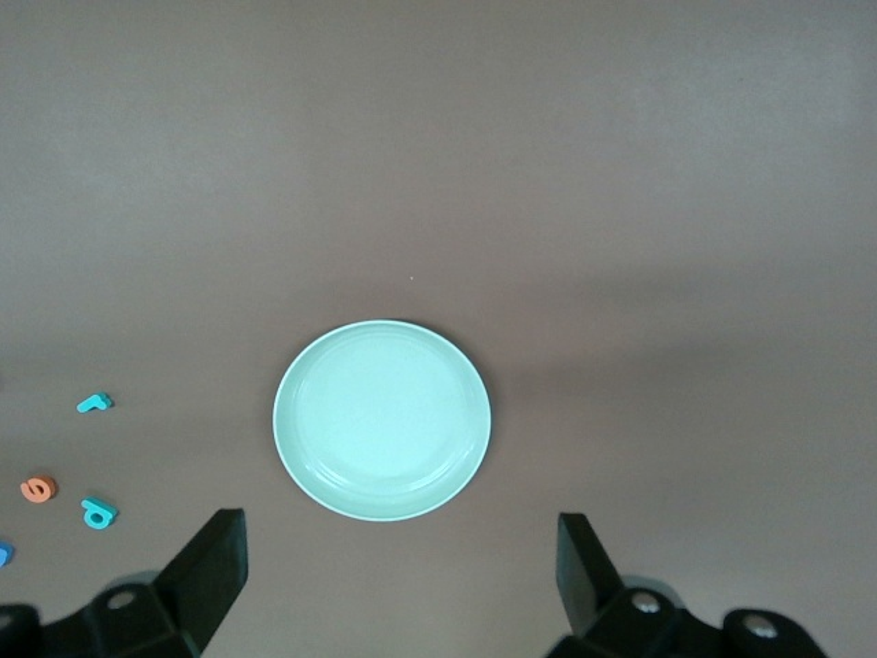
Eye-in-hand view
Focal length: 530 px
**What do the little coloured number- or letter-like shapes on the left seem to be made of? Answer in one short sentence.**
They seem to be made of plastic or foam.

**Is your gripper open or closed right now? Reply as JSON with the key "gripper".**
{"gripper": "open"}

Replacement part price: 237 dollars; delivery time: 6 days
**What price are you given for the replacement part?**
237 dollars

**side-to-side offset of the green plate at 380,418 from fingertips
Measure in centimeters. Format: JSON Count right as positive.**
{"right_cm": -4.4}

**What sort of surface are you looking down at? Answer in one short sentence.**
It is a plain, smooth, greyish-brown surface.

